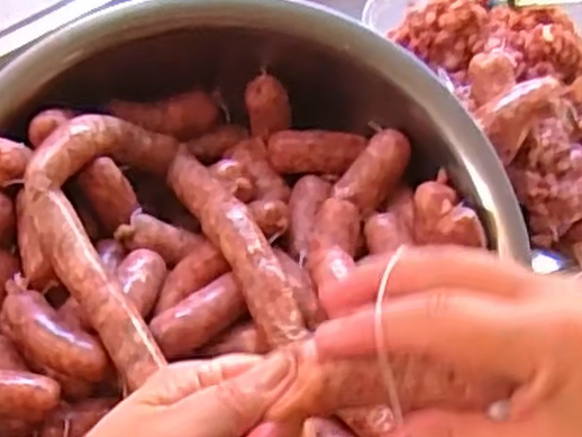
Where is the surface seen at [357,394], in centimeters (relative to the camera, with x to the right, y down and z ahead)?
(2.4, 6.4, 30.1)

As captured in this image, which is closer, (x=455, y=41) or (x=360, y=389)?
(x=360, y=389)

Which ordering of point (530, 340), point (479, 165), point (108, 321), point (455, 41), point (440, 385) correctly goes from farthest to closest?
1. point (455, 41)
2. point (479, 165)
3. point (108, 321)
4. point (440, 385)
5. point (530, 340)

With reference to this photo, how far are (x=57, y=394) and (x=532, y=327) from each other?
0.965 ft

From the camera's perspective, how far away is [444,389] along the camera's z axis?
0.952ft

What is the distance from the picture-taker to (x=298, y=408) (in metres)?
0.304

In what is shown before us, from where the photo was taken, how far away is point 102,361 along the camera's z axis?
472 mm

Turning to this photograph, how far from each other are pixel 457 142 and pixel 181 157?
0.180 metres

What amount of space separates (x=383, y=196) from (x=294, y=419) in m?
0.288

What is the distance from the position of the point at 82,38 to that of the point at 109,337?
19.2 cm

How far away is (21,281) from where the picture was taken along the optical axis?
50.2 centimetres

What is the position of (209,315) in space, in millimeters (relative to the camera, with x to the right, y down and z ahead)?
(-49, 58, 498)

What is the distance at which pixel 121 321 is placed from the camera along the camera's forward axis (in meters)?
0.470

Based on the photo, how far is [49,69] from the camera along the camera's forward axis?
535 millimetres

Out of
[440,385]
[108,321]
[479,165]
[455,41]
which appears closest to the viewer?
[440,385]

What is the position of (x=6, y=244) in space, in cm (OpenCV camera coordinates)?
(-18.2, 1.7, 52.8)

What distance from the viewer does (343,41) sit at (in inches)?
22.02

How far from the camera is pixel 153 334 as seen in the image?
48.6 cm

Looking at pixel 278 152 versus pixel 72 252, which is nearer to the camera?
pixel 72 252

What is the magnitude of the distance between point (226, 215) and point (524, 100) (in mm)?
210

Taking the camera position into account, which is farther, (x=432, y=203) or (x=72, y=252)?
(x=432, y=203)

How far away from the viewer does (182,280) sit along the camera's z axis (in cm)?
52.1

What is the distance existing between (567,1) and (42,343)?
425mm
